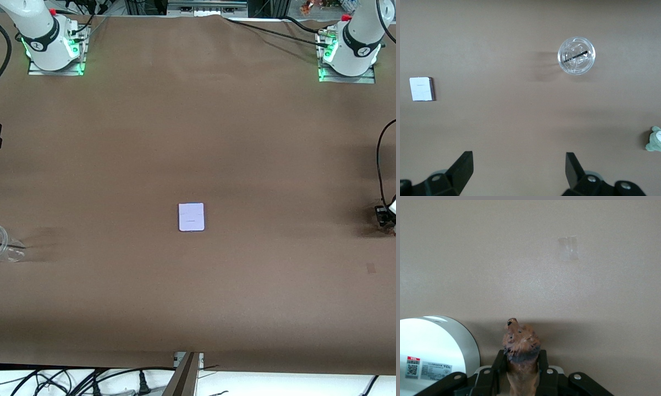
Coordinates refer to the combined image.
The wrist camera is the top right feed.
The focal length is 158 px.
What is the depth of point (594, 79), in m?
0.560
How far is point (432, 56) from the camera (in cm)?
56.0
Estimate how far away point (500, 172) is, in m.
0.624
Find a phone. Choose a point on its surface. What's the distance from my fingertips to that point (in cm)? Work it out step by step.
Where the fingertips would meet: at (521, 156), depth ≈ 16.4 cm
Phone: at (421, 89), depth ≈ 56.1 cm
Ahead = object depth - fingertip depth = 56.1 - 16.4 = 39.7 cm
Right of the fingertips ≈ -38.4 cm
Down from the fingertips ≈ -9.3 cm
Distance = sqrt(ahead^2 + right^2 + down^2) = sqrt(39.7^2 + (-38.4)^2 + (-9.3)^2) = 56.0 cm
